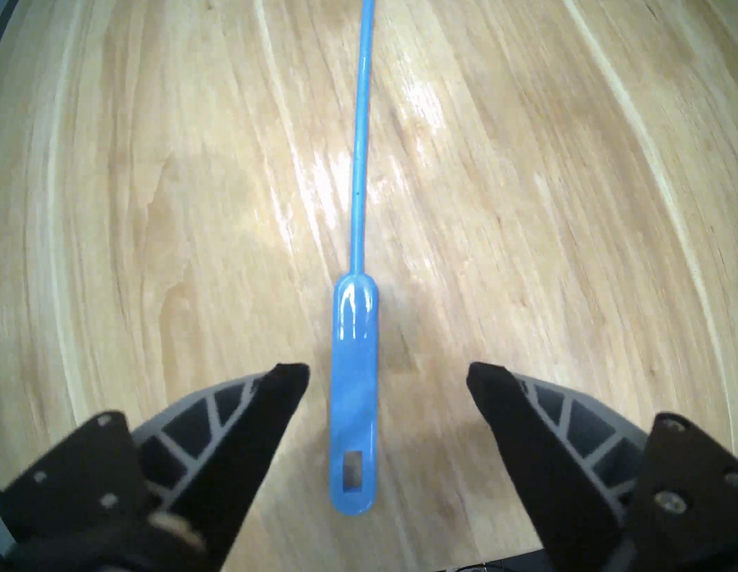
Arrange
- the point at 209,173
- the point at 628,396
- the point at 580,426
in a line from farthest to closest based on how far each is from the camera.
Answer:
the point at 209,173
the point at 628,396
the point at 580,426

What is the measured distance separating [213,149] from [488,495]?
0.764 feet

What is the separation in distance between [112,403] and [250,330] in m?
0.094

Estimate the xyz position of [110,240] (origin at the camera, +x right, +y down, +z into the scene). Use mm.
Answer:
(-150, -26, 184)

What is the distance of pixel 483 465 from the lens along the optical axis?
0.511ft

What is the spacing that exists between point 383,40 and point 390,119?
54mm

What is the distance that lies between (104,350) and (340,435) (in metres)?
0.141

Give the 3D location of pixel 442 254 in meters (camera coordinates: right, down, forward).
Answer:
(0.037, -0.016, 0.168)

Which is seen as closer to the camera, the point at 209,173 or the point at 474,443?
the point at 474,443

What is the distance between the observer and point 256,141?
182 mm

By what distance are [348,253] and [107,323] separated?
142 millimetres

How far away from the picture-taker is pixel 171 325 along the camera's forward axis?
17.5 cm

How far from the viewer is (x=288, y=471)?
163 mm

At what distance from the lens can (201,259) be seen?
0.583 ft

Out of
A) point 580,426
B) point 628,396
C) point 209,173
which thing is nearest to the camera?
point 580,426

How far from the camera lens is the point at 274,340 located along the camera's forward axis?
0.170 meters

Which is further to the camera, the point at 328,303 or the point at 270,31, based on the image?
the point at 270,31

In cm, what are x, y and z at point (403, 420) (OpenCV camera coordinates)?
(1.6, 6.5, 16.1)

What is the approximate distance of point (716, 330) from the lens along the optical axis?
15.1 cm

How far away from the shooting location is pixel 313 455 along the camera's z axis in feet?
0.534

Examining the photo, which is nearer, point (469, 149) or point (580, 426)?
point (580, 426)

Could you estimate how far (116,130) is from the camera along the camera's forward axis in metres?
0.192

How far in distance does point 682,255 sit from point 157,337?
0.290 m
